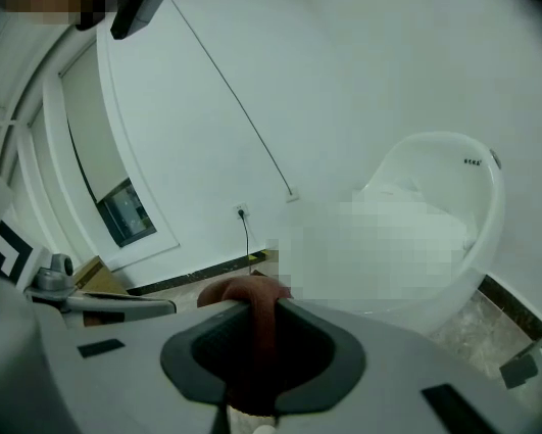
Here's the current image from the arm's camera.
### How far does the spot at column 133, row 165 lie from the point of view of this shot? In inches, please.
31

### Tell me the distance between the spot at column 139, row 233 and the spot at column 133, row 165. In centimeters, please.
81

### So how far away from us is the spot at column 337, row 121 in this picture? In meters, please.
0.83

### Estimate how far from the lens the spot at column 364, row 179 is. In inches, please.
38

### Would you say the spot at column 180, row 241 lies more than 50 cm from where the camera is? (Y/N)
Y

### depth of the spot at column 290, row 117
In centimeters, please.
81

